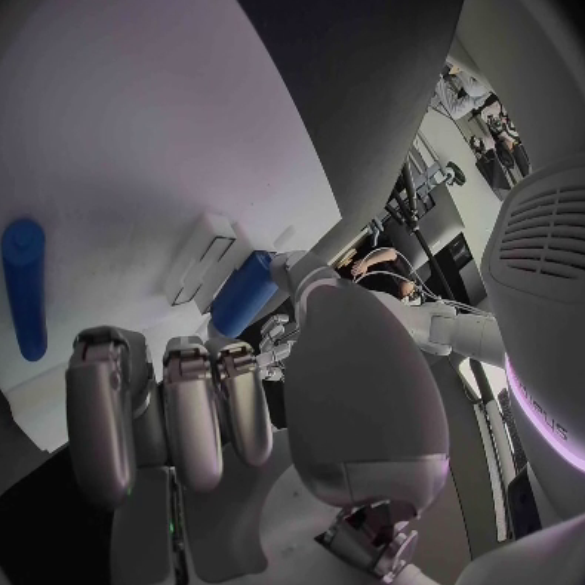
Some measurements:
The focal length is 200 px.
Operator: how far behind the spot at <179, 224>, depth-wise, is the spot at <326, 174> in centimetres? Just the number.
Robot: 7.9
Operator: Looking at this photo, is the spot at <379, 160> or the spot at <399, 119> farther from where the picture was taken?
Robot: spot at <379, 160>
Operator: The spot at <350, 227> closer than 30 centimetres to the lens? Write 1 for yes and 0 for no.
Robot: 0
